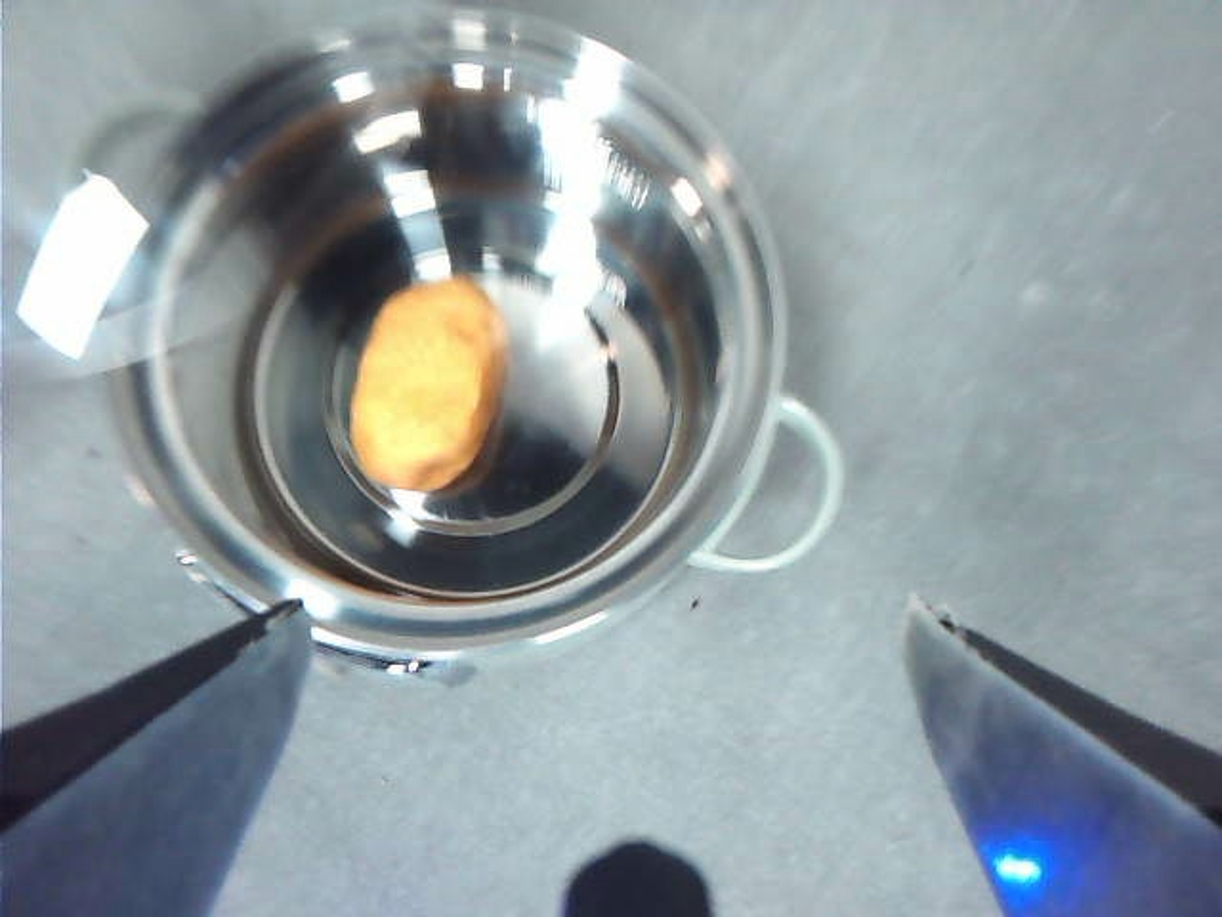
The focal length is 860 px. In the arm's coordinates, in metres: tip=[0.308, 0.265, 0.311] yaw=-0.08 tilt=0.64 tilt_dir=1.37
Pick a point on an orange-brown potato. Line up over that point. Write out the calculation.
Orange-brown potato: pixel (430, 383)
Spot straight below the gripper: (561, 669)
Offset right in the picture: about -0.057 m
Offset up in the picture: about 0.102 m
Picture right, in the arm's axes = (cos(yaw), sin(yaw)) = (cos(-0.08), sin(-0.08)) = (0.997, -0.080)
Picture up, in the arm's axes = (-sin(yaw), cos(yaw)) = (0.080, 0.997)
Move = offset right * picture right + offset up * picture up = -0.057 * (0.997, -0.080) + 0.102 * (0.080, 0.997) = (-0.049, 0.106) m
Target = tip + move = (0.308, 0.265) + (-0.049, 0.106) = (0.259, 0.371) m
Distance to move = sqrt((-0.049)^2 + 0.106^2) = 0.117 m
Lined up before moving (within 0.02 m)? 0.117 >= 0.02, so no
